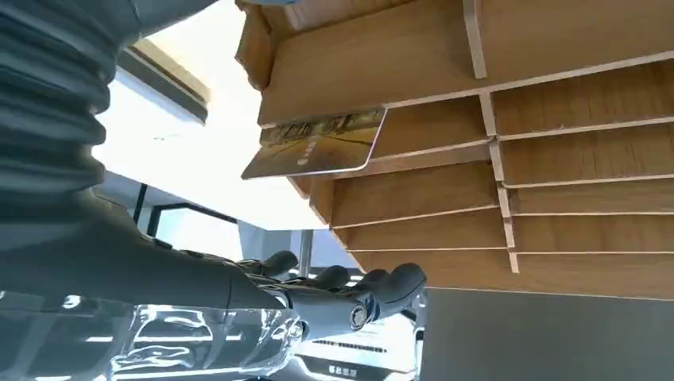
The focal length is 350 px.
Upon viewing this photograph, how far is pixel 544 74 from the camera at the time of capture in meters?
0.112

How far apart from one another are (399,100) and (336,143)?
3.0 centimetres

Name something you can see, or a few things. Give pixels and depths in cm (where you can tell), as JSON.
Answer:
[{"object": "organizer", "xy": [508, 150]}, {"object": "card", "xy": [318, 144], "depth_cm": 13.7}]

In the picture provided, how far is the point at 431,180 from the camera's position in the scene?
18.9 centimetres

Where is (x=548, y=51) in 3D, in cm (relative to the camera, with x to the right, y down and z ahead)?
(7.1, -4.8, 11.4)

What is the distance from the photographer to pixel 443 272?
223 millimetres

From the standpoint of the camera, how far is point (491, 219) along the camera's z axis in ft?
0.635

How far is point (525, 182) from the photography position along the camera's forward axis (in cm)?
14.8

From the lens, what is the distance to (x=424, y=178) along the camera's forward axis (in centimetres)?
19.1

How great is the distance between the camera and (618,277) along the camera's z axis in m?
0.182

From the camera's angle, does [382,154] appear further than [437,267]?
No

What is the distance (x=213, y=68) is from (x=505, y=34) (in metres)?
0.199

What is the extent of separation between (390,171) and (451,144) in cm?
5.1

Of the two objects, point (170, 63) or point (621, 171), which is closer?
point (621, 171)

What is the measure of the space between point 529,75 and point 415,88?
39 millimetres

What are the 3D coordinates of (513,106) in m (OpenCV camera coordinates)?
(0.071, -0.035, 0.138)

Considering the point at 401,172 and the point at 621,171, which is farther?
the point at 401,172

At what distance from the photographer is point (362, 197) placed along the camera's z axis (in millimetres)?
209
